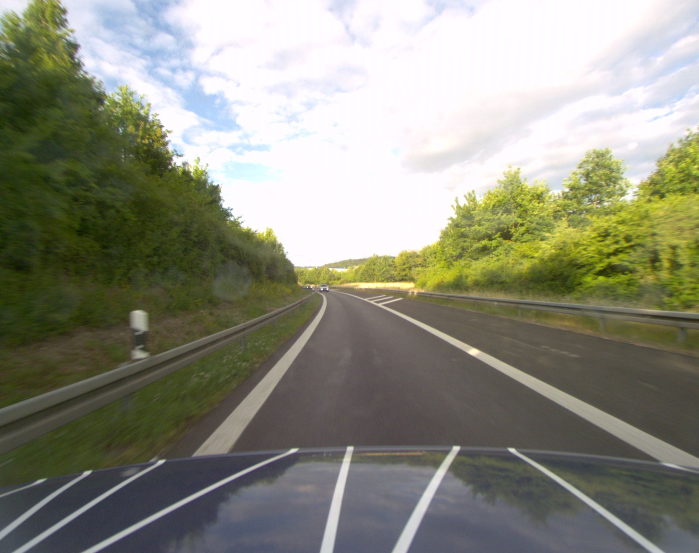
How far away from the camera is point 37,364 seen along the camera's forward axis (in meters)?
5.24

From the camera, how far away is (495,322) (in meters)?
12.1

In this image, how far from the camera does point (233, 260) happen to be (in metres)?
21.5

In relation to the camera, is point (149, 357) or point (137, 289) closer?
point (149, 357)

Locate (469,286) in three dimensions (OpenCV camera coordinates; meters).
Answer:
(9.28, 0.79, 24.15)

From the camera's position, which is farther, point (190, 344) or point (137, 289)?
point (137, 289)

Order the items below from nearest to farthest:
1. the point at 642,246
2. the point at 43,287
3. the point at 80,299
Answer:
the point at 43,287 → the point at 80,299 → the point at 642,246

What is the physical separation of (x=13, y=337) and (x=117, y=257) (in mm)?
5076

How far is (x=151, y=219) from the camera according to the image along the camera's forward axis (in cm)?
1197

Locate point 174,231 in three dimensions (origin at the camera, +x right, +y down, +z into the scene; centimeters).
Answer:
(-665, -167, 1204)

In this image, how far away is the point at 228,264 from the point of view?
19.6 metres

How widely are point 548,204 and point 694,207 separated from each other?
18.5m

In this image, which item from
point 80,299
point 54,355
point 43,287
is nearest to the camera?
point 54,355

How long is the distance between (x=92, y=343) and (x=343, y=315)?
11530 mm

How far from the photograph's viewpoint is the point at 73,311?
6254 mm

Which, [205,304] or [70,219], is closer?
[70,219]

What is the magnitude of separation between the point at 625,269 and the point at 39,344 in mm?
17752

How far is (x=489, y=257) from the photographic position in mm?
28348

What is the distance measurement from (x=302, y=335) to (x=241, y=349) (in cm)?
378

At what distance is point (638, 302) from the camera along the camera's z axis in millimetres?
11924

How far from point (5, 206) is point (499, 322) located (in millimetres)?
13799

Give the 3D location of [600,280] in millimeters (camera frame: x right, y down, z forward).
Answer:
(11061, 208, 13785)

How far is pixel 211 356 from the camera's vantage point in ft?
17.7
